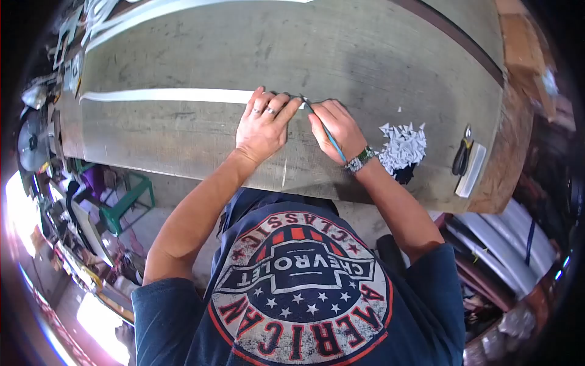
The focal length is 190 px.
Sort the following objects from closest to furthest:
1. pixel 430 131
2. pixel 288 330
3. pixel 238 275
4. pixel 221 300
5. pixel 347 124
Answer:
pixel 288 330
pixel 221 300
pixel 238 275
pixel 347 124
pixel 430 131

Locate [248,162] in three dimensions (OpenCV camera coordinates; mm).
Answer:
(-88, -34, 339)

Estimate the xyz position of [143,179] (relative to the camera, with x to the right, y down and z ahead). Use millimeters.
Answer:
(-1370, -8, 1273)

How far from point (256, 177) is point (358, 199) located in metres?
0.25

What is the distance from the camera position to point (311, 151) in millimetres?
397

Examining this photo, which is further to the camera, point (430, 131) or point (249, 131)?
point (430, 131)

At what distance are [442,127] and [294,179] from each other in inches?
16.04

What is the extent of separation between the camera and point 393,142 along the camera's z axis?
1.249 ft

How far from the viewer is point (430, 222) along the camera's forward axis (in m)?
0.26

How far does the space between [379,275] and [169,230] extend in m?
0.30

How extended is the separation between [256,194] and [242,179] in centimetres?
17.3

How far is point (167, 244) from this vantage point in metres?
0.20

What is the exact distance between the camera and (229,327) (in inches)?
5.59

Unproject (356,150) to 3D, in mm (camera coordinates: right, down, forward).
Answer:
(104, -53, 309)

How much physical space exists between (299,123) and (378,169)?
0.18m

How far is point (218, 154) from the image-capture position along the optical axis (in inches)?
15.39

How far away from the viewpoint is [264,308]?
6.14 inches

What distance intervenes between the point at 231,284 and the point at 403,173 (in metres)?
0.44

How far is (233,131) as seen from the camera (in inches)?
14.61

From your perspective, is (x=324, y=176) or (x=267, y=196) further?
(x=267, y=196)

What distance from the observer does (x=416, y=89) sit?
32.4 centimetres

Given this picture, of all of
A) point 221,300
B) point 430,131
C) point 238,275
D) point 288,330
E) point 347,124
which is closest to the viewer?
point 288,330

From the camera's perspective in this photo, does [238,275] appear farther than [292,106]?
No
